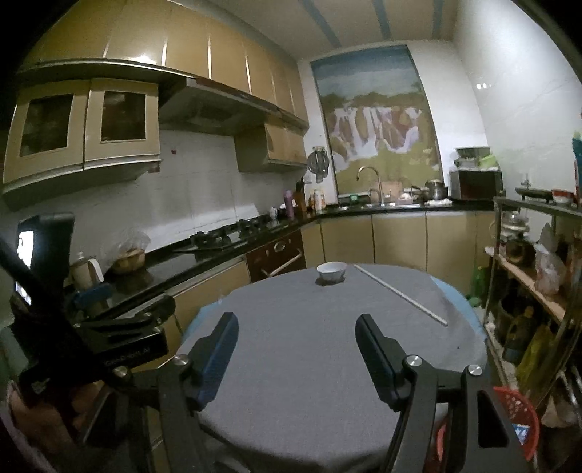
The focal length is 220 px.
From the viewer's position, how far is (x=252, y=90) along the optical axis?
1245 millimetres

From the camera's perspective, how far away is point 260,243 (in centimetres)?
110.4

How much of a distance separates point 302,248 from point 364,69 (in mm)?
2085

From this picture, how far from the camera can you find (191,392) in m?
0.064

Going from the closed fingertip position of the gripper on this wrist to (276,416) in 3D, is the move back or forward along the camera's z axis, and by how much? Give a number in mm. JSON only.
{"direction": "forward", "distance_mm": 187}

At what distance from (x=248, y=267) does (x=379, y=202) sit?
60.43 inches

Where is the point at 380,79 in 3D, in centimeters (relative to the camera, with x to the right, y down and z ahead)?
(90.6, -184.3, 166.7)

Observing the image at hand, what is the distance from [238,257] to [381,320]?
0.658 m

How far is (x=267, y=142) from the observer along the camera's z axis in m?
1.596

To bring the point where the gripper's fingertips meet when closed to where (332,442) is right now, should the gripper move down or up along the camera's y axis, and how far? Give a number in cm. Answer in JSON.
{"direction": "down", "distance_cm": 24.8}

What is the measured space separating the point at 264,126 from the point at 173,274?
140.6cm

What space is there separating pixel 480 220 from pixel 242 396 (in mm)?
1794

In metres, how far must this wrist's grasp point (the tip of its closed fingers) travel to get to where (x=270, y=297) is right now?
0.700

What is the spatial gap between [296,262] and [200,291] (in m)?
0.737

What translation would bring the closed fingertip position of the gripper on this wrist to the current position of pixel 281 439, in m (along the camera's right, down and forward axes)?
(-0.021, 0.256, 0.137)

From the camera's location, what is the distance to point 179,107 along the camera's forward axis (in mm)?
906

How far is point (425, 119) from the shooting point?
1.627 m

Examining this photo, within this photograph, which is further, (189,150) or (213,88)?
(189,150)

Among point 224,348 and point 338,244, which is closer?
point 224,348

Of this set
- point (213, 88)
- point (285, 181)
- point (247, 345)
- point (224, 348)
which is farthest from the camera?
point (285, 181)

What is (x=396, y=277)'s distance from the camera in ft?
2.589

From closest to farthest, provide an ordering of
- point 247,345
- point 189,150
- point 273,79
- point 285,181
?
point 247,345 → point 189,150 → point 273,79 → point 285,181

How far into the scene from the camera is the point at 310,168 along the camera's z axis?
7.448 feet

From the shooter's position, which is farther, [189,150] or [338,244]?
[338,244]

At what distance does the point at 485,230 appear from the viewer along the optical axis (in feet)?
3.974

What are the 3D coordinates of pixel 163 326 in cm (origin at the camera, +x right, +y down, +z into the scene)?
(-43.0, 23.4, 62.5)

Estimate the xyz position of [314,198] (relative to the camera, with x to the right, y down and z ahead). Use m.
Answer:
(0.206, -0.591, 2.242)
